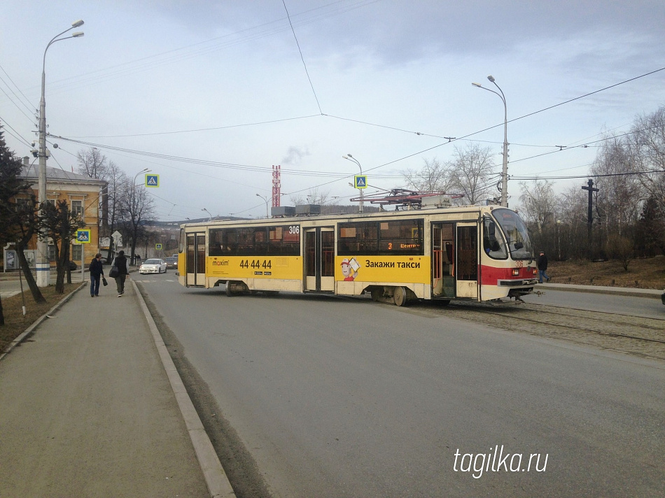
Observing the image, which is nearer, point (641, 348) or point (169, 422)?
point (169, 422)

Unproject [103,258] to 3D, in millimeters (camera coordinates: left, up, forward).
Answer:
(26897, -1112, 60906)

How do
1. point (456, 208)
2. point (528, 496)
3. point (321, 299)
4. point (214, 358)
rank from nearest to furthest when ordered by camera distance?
point (528, 496) < point (214, 358) < point (456, 208) < point (321, 299)

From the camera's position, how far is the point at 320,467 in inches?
174

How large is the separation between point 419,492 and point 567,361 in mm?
5303

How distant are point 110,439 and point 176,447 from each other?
0.74 meters

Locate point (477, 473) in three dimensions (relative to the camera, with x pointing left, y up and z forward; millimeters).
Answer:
(-1200, -1860, 4277)

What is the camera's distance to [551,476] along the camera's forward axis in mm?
4156

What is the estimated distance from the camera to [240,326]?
507 inches

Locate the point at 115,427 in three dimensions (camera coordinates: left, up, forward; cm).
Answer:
(224, -183, 532)

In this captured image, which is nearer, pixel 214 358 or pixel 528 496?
pixel 528 496

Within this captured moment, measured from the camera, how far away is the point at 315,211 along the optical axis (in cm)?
2067

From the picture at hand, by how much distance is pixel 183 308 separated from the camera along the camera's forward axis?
17.2m

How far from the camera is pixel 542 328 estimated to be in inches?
462

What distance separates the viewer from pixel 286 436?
5207mm

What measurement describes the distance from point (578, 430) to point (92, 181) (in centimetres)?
6193

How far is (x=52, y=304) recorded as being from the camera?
1783cm

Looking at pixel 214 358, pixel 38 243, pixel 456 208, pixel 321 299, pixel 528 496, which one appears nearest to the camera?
pixel 528 496

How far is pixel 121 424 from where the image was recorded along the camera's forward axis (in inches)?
212

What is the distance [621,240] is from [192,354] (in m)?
25.6

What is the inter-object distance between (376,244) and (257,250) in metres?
5.55

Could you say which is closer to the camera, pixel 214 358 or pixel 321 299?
pixel 214 358

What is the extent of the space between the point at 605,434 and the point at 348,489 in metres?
2.74
